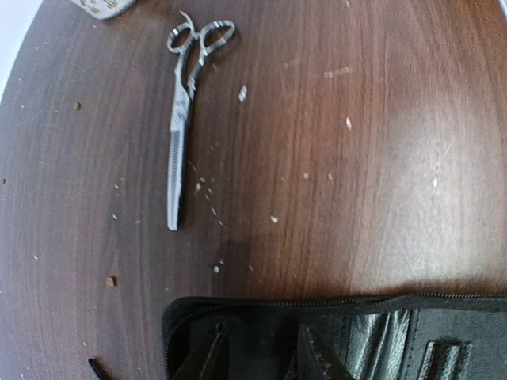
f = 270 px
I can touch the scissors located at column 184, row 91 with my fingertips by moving 5.2 cm left, 8.4 cm up and 11.0 cm forward.
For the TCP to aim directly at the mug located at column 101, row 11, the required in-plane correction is 16.4 cm left and 18.0 cm up.
